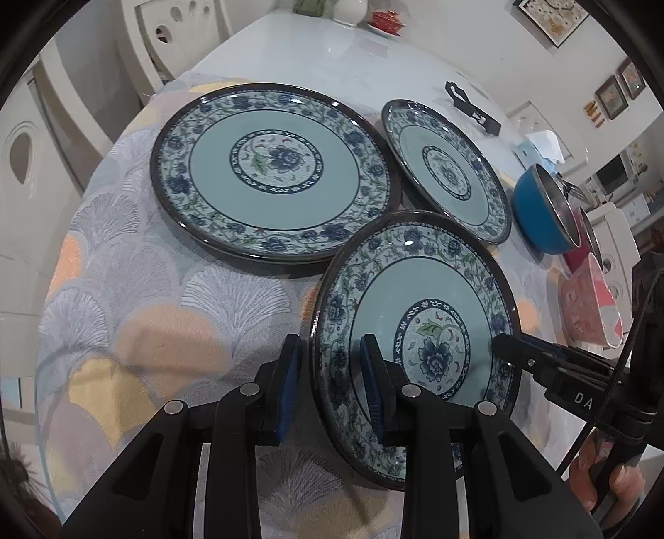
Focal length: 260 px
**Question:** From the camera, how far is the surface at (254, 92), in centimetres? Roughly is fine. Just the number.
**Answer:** 17

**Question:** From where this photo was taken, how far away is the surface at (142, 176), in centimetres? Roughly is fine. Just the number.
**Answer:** 13

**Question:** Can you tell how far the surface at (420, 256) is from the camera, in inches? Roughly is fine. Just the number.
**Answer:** 6

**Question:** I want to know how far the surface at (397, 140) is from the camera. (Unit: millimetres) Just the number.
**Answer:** 198

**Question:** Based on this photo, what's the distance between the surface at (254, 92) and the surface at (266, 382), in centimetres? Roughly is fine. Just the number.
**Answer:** 22

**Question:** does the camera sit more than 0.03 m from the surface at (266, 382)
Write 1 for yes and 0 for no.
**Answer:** 1

